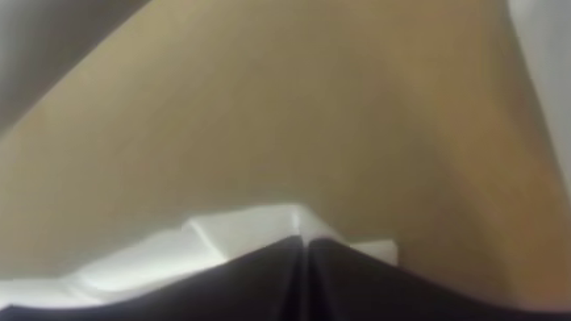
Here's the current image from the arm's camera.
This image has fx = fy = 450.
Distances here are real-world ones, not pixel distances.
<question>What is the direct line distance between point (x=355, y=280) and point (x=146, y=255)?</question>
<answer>7.6 inches.</answer>
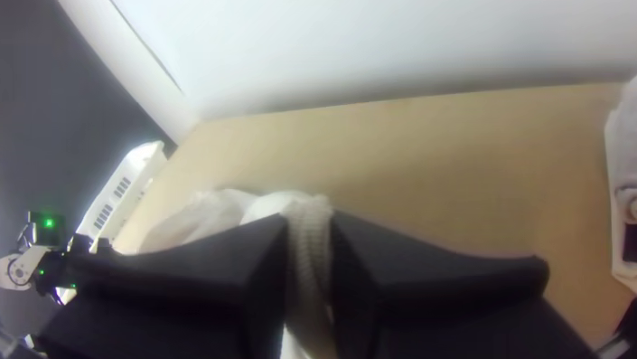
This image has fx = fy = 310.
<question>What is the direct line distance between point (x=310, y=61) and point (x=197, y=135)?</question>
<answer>13.7 inches.</answer>
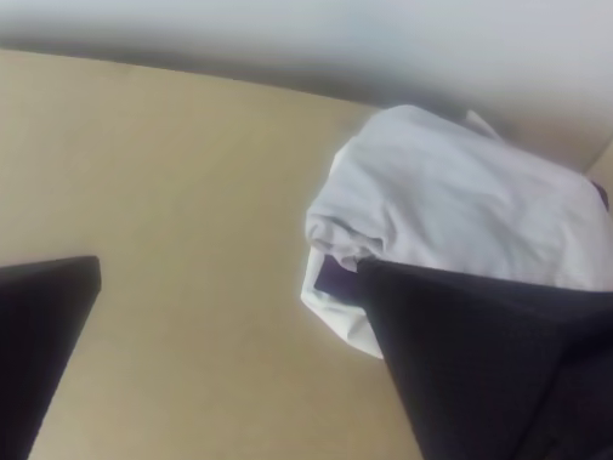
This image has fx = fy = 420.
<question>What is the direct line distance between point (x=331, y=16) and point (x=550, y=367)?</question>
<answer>25.1 inches.</answer>
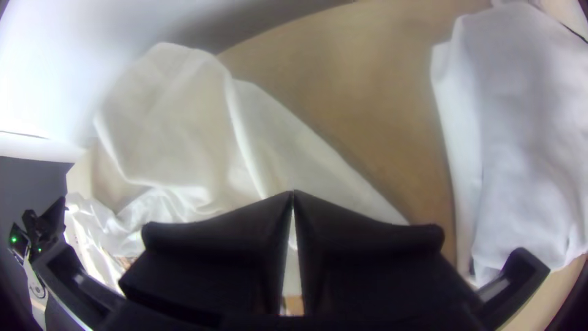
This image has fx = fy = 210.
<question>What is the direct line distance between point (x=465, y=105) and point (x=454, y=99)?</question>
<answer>0.4 inches.</answer>
